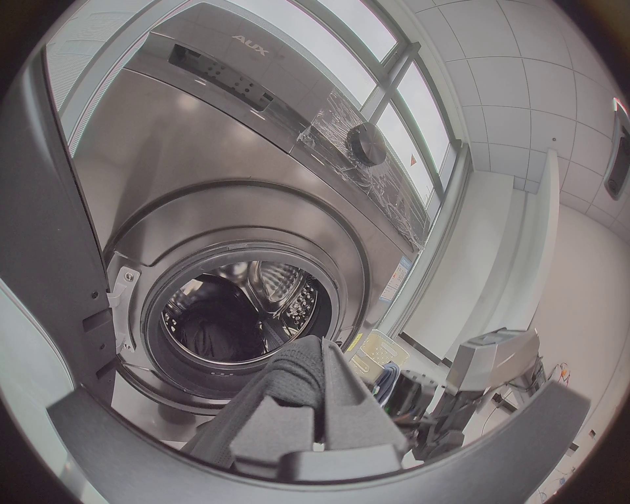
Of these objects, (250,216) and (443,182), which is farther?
(443,182)

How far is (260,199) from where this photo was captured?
0.176 meters

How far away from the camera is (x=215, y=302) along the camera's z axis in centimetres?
47.6

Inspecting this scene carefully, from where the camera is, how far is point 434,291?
78.99 inches

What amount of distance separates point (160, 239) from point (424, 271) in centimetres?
229.8

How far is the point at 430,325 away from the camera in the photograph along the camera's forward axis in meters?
1.902

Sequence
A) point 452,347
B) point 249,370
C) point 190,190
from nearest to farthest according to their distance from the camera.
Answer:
point 190,190 < point 249,370 < point 452,347

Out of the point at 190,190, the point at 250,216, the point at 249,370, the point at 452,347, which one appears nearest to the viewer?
the point at 190,190

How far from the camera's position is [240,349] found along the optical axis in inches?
16.54

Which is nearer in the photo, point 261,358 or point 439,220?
point 261,358

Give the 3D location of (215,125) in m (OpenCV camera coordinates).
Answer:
(-0.093, -0.116, 0.122)

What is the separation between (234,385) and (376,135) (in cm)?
50.2

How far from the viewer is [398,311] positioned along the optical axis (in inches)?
75.55

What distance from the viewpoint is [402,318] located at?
1944mm

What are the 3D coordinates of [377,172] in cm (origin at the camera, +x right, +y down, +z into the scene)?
(9.2, -11.6, 22.8)

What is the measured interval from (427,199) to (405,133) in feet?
3.210

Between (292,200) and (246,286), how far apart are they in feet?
1.346

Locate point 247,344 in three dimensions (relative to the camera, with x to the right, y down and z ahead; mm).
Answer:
(-201, 279, 447)

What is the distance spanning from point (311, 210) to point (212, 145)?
0.132m

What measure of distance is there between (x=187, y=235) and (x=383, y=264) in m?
0.318

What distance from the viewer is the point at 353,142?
7.54 inches

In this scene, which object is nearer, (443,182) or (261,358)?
(261,358)

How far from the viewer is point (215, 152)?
5.22 inches
